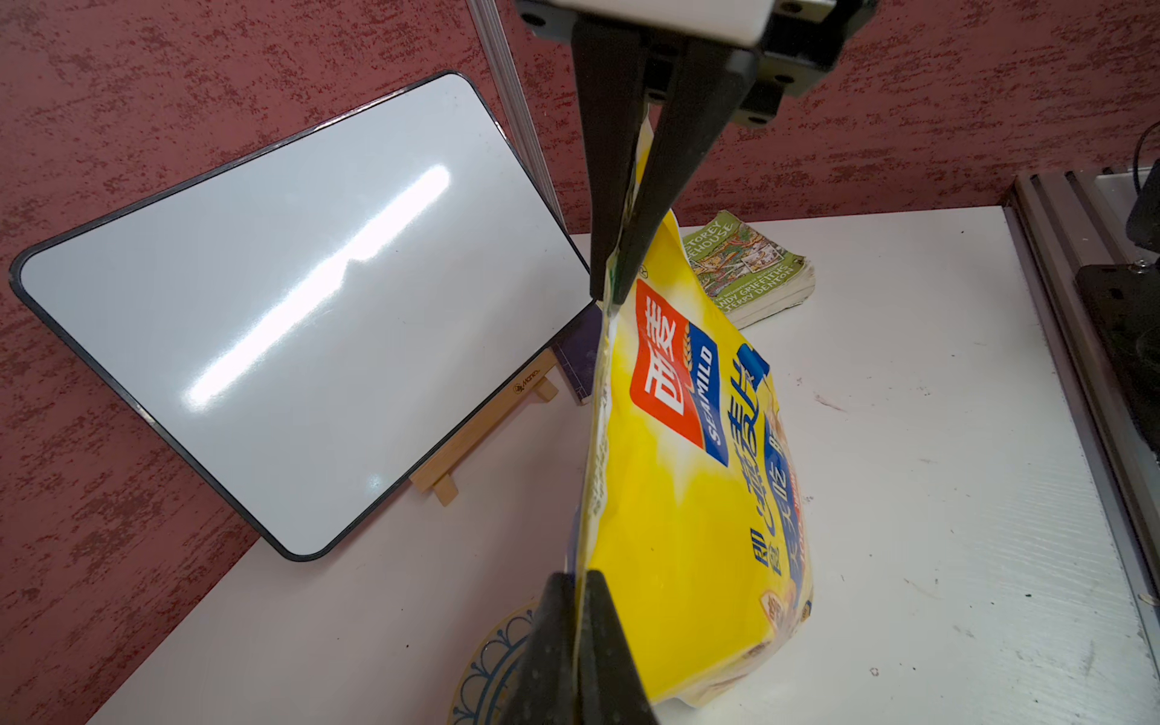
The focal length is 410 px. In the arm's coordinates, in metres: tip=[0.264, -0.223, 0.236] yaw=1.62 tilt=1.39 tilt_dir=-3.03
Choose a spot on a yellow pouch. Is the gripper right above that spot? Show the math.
Yellow pouch: pixel (690, 522)
Where the gripper would land: below the image
Error right in the image ≈ 0.029 m
Error up in the image ≈ 0.040 m
Image right, in the arm's axes = (cos(yaw), sin(yaw)) = (cos(1.62), sin(1.62)) = (-0.049, 0.999)
Image up, in the arm's axes = (-sin(yaw), cos(yaw)) = (-0.999, -0.049)
Move = error right × image right + error up × image up = 0.029 × (-0.049, 0.999) + 0.040 × (-0.999, -0.049) = (-0.041, 0.027) m
New position = tip + move = (0.264, -0.223) + (-0.041, 0.027) = (0.223, -0.196) m
Distance to move = √((-0.041)² + 0.027²) = 0.049 m
Lined up (within 0.02 m)? 0.049 ≥ 0.02, so no
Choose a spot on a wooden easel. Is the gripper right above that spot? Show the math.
Wooden easel: pixel (432, 476)
Where the gripper would land: below the image
Error right in the image ≈ -0.200 m
Error up in the image ≈ 0.200 m
Image right, in the arm's axes = (cos(yaw), sin(yaw)) = (cos(1.62), sin(1.62)) = (-0.049, 0.999)
Image up, in the arm's axes = (-sin(yaw), cos(yaw)) = (-0.999, -0.049)
Move = error right × image right + error up × image up = -0.200 × (-0.049, 0.999) + 0.200 × (-0.999, -0.049) = (-0.190, -0.210) m
New position = tip + move = (0.264, -0.223) + (-0.190, -0.210) = (0.074, -0.433) m
Distance to move = √((-0.190)² + (-0.210)²) = 0.283 m
Lined up (within 0.02 m)? 0.283 ≥ 0.02, so no
